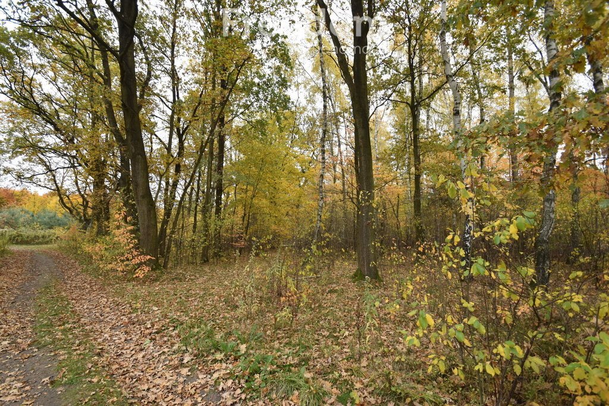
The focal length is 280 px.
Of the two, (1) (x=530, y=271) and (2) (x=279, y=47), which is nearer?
(1) (x=530, y=271)

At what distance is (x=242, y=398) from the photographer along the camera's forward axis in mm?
3734

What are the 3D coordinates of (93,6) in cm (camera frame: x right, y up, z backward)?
(-664, 618, -873)

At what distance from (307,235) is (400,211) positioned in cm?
1101

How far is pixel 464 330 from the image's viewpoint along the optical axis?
3.44 metres

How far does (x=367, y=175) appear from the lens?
25.1 feet

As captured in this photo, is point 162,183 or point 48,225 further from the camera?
point 48,225

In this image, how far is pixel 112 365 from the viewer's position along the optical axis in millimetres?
4711

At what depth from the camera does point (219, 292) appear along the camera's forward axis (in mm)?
8102

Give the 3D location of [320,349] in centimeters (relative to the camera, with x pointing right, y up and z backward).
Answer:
(27, -245, -464)

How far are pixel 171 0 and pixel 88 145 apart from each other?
6948 millimetres

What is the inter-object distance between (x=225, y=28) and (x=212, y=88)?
258 cm

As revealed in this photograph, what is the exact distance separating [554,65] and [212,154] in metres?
12.7

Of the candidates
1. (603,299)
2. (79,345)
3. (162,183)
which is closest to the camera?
(603,299)

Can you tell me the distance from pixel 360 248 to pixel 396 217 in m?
5.52

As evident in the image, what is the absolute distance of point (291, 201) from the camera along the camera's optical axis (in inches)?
612

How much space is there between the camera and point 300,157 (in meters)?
15.8

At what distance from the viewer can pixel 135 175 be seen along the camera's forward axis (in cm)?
1048

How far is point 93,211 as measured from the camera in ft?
60.1

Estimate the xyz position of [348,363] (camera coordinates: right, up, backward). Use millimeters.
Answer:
(663, -2434, -4207)

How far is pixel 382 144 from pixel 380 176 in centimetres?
1237

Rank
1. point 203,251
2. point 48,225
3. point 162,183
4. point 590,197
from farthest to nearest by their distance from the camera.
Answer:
point 48,225, point 162,183, point 203,251, point 590,197

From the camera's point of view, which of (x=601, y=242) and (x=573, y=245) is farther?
(x=573, y=245)
